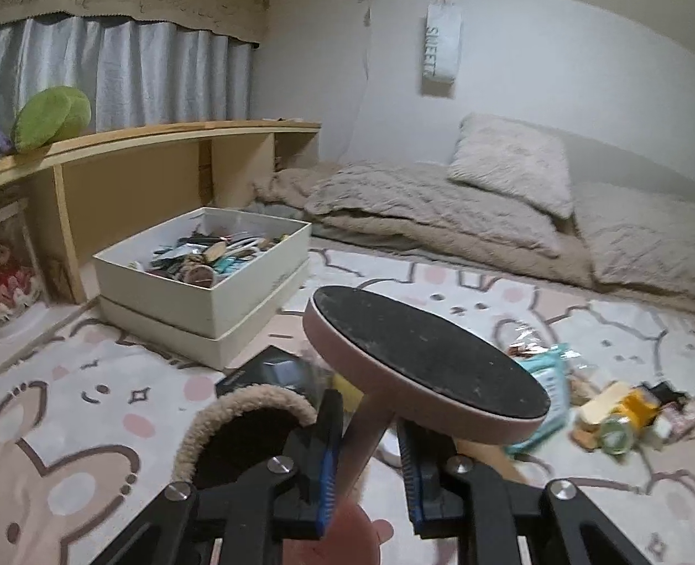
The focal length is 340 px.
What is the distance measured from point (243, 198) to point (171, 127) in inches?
16.57

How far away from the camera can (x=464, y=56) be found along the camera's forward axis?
96.4 cm

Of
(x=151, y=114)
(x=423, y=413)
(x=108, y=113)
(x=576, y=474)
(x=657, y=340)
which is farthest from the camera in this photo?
(x=151, y=114)

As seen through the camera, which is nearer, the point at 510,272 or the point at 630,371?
the point at 630,371

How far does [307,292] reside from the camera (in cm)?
62.7

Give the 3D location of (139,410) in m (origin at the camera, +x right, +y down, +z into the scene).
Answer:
(-0.245, 0.141, 0.319)

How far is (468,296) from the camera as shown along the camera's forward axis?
63.3cm

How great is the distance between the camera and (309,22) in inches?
42.17

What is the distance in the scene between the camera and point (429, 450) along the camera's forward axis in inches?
3.17

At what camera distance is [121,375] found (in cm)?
36.2

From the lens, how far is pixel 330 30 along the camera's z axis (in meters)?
1.065

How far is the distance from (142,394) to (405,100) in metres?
1.192

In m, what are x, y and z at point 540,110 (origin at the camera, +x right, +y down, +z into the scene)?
(0.663, -0.628, 0.946)

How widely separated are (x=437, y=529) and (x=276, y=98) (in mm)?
1481

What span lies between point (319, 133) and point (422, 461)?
1.347m

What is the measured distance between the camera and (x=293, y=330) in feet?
1.695

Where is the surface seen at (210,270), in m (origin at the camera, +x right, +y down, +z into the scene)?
(-0.174, -0.017, 0.409)

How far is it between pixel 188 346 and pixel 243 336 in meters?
0.079

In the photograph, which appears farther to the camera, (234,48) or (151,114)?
(234,48)

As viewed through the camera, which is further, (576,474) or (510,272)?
(510,272)

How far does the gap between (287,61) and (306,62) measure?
0.276 feet

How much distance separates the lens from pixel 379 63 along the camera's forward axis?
1074 millimetres

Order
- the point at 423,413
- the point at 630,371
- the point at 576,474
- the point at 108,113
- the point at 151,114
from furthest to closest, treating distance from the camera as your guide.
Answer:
the point at 151,114 → the point at 108,113 → the point at 630,371 → the point at 576,474 → the point at 423,413
